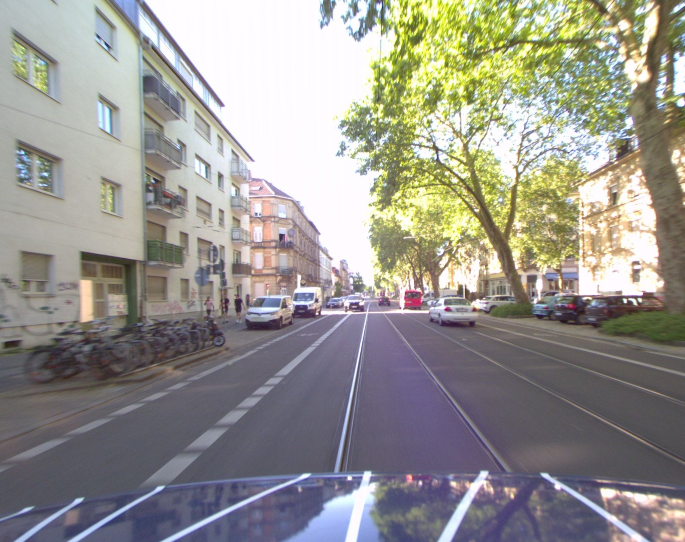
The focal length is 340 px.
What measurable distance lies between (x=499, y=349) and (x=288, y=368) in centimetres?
599

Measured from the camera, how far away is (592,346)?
33.8ft

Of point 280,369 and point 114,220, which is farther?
point 114,220

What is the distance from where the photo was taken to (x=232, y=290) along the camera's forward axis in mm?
27971

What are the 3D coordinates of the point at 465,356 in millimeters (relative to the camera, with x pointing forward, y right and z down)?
(8657, 3253, 2252)

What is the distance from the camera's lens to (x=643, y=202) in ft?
83.3

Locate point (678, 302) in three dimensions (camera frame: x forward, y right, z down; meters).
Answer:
(10.22, 10.81, 1.01)

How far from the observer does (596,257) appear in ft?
100

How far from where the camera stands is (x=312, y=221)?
6411 cm

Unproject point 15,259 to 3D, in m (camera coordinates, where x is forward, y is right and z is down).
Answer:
(11.40, -9.90, -0.28)

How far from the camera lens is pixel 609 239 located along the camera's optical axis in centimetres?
2902

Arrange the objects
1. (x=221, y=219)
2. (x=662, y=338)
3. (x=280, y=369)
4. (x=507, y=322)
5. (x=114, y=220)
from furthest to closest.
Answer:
(x=221, y=219)
(x=507, y=322)
(x=114, y=220)
(x=662, y=338)
(x=280, y=369)

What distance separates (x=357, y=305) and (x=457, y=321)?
1876 cm

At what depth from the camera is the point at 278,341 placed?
14382mm

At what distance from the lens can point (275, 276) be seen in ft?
155

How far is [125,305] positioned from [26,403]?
36.5ft

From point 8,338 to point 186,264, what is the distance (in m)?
10.8

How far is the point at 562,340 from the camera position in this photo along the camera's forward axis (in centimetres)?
1194

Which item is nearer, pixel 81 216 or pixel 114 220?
pixel 81 216

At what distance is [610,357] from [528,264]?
41.5 metres

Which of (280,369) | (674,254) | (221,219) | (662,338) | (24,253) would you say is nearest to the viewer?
(280,369)

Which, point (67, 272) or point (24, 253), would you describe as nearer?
point (24, 253)

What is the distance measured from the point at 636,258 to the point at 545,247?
39.6 ft
